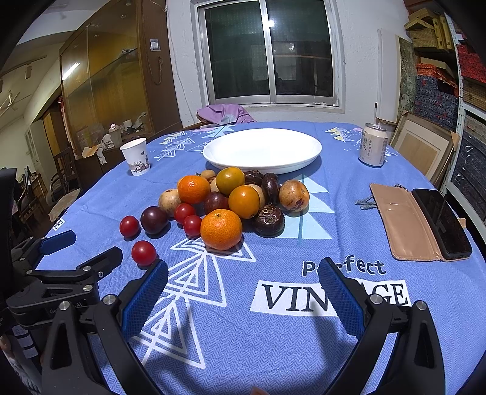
1. Would panning the wrist camera slightly right bring the paper cup nearer the image centre?
no
2. Passing an item from the spot of the paper cup to the spot of the tan round fruit at (294, 196), which image direction does it move: right or left?
right
